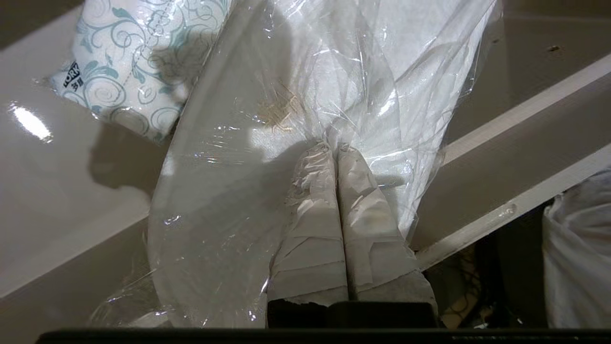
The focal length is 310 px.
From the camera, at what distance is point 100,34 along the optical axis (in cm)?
21.2

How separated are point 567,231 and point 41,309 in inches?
33.83

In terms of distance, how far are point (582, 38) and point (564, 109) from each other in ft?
0.276

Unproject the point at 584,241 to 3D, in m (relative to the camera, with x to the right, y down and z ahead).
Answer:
(0.548, 0.138, 0.606)

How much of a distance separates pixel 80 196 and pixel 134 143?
0.082m

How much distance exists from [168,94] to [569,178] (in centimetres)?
28.5

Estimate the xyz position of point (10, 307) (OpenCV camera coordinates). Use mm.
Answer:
(-315, 143, 321)

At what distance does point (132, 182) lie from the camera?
316 millimetres

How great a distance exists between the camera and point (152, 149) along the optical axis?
30.5 cm

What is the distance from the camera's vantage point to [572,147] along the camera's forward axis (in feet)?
0.609

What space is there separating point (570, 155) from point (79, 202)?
0.414 meters

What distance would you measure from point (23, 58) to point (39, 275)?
0.239m

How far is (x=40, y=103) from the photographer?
10.30 inches

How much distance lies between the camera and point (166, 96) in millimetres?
250

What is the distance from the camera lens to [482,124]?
0.226m

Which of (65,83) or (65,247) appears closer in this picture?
(65,83)

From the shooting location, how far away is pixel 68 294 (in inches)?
12.09

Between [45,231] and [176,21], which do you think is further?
[45,231]

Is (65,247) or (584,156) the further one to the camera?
(65,247)

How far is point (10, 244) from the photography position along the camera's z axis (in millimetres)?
314

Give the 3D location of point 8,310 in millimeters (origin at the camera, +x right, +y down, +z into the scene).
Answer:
(-313, 145, 318)
